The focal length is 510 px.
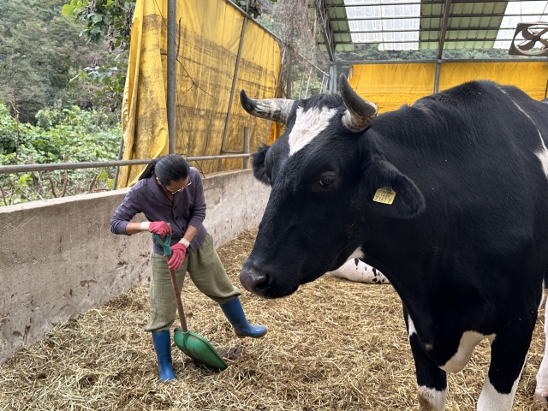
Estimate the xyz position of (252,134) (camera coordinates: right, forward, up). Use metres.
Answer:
(-0.37, 8.67, 1.21)

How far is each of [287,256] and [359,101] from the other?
2.25 ft

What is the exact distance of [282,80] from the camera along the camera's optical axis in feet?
31.3

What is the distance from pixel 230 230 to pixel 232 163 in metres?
1.34

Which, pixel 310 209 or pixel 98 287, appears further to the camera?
pixel 98 287

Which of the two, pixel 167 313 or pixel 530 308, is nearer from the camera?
pixel 530 308

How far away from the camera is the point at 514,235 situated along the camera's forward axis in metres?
2.24

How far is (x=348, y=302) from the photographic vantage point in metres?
4.92

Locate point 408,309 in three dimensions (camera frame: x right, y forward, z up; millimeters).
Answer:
(677, 2580, -526)

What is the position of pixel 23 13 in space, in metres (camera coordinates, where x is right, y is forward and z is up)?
(-13.98, 28.50, 10.73)

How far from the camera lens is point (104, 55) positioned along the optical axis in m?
21.0

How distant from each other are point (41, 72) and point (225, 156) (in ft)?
70.9

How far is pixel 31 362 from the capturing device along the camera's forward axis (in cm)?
334

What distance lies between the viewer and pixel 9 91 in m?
21.0

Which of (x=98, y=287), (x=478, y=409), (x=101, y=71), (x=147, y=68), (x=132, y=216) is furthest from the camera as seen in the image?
(x=101, y=71)

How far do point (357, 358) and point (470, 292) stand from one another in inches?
63.2

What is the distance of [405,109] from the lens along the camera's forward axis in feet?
8.04

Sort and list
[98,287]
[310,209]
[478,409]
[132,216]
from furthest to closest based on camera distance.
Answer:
[98,287], [132,216], [478,409], [310,209]

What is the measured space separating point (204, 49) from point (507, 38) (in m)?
12.1

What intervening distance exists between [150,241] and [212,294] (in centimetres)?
163

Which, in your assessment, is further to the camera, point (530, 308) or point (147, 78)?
point (147, 78)

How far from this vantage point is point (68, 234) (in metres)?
3.83

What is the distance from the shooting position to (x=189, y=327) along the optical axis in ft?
13.6
